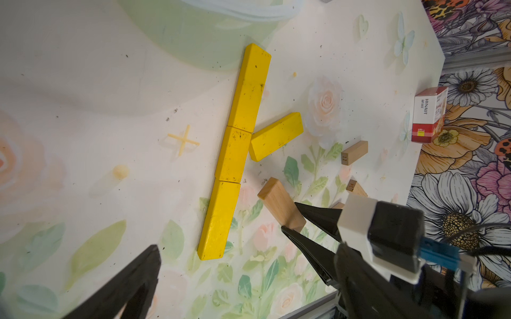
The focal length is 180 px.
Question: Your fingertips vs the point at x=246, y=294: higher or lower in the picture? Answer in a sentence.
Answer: In the picture, the fingertips appear higher than the point at x=246, y=294.

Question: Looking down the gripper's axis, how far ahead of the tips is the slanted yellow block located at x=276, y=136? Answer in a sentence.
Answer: Projected onto the approach axis, the distance from the fingertips to the slanted yellow block located at x=276, y=136 comes to 16.1 cm.

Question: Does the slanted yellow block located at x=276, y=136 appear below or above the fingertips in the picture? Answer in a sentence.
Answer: The slanted yellow block located at x=276, y=136 appears above the fingertips in the picture.

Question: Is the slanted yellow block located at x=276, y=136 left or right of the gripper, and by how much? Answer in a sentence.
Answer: The horizontal offset in the image from the tool tip to the slanted yellow block located at x=276, y=136 is 3.6 cm to the right.

